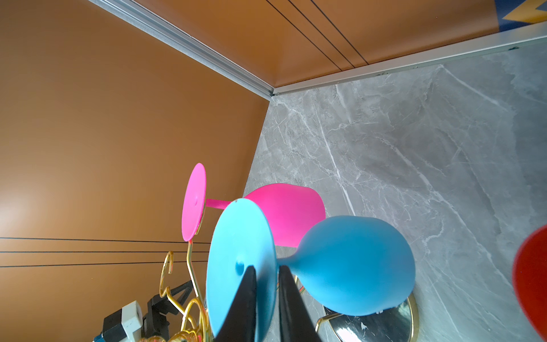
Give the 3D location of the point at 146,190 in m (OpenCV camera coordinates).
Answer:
(-0.395, 0.077, 0.633)

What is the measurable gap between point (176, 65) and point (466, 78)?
69.8 centimetres

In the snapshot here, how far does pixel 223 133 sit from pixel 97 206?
442mm

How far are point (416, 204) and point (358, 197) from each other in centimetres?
9.5

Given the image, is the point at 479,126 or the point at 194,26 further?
the point at 194,26

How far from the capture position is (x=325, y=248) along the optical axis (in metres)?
0.15

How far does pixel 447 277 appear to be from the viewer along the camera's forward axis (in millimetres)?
255

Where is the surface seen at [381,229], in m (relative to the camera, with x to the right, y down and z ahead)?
(0.101, 0.053, 0.169)

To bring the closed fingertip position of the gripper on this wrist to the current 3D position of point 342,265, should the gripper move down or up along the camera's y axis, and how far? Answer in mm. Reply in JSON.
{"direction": "down", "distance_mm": 19}

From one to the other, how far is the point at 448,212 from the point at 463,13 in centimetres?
27.2

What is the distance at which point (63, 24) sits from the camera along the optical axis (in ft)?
1.56

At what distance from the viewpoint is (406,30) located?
335 millimetres

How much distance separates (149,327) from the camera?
0.35 metres

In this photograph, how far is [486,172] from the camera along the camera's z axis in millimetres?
249

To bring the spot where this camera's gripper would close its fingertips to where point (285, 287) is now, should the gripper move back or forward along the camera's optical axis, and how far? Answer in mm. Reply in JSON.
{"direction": "back", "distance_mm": 18}

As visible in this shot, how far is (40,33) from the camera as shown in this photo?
45.8cm

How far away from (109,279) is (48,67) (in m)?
0.59

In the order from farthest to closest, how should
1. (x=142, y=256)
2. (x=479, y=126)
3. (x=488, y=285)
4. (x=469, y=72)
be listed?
(x=142, y=256) > (x=469, y=72) > (x=479, y=126) > (x=488, y=285)

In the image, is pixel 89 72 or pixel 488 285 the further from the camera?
pixel 89 72

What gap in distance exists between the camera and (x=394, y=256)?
159mm

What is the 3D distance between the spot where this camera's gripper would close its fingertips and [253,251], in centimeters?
1.2

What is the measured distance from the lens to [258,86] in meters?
0.75

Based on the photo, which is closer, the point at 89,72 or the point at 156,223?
the point at 89,72

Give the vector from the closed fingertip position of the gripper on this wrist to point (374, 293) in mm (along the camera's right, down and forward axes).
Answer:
(83, 41, 52)

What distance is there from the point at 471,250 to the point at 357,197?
0.16 meters

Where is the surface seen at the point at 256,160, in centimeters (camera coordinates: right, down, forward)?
(-3.8, -1.6, 72.1)

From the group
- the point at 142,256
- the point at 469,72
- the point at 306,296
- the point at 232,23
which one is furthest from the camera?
the point at 142,256
